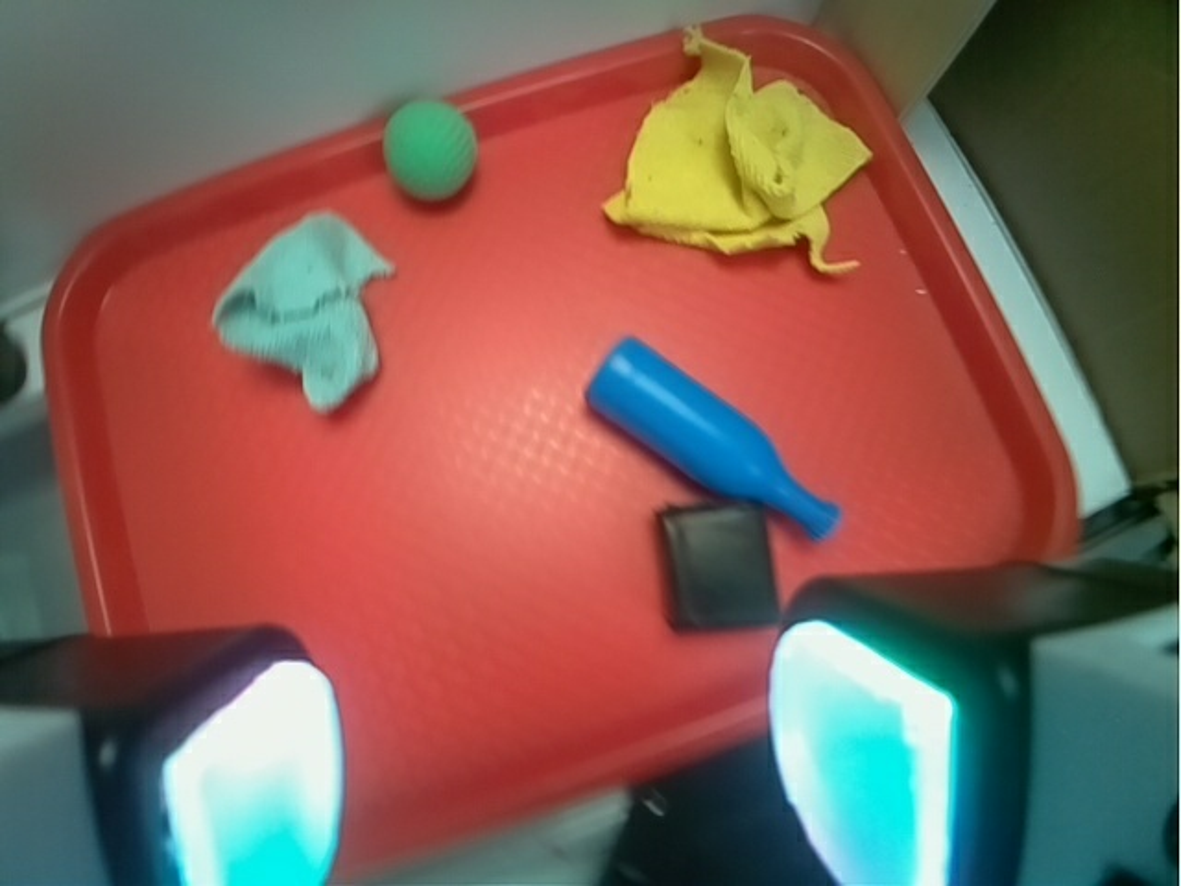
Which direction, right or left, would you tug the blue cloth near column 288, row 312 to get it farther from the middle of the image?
left
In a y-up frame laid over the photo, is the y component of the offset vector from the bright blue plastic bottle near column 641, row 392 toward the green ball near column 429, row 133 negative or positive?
positive
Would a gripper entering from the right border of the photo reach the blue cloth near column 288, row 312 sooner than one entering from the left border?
no
